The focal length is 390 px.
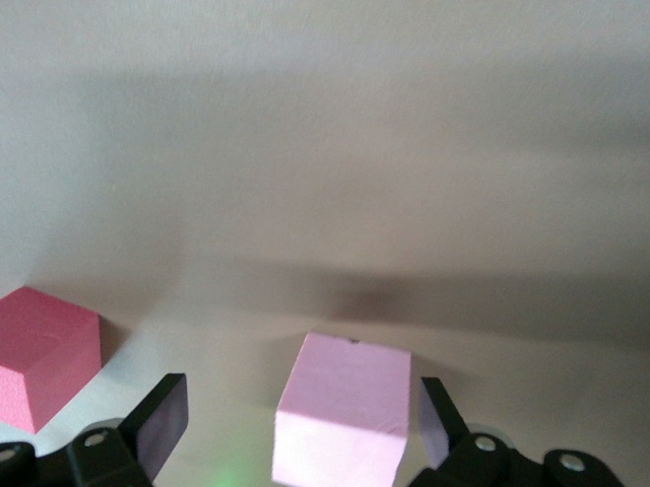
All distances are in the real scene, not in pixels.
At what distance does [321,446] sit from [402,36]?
18.4 centimetres

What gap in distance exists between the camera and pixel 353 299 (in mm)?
216

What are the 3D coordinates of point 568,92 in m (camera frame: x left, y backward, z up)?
(-0.093, -0.151, 0.060)

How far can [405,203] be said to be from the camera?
18.5cm

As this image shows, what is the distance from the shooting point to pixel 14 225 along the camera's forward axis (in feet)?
0.802

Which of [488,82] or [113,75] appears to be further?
[113,75]

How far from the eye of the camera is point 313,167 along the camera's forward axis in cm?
18.6

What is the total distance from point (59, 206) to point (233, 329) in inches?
4.93

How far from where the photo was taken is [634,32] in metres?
0.139

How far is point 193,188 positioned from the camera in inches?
8.07

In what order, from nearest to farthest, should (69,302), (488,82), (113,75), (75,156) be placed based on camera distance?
(488,82)
(113,75)
(75,156)
(69,302)

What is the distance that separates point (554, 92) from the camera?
0.499 feet

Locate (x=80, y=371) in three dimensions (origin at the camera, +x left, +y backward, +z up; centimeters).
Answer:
(17.2, -27.0, -8.6)

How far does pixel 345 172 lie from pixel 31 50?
16.3cm

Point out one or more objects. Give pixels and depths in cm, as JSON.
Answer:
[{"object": "red cube", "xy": [45, 349], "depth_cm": 23.5}, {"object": "pink cube", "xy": [345, 416], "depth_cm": 18.2}]

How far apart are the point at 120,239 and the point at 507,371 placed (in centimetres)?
23.4

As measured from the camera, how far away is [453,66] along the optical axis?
0.155m

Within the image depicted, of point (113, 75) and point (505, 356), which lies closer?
point (113, 75)
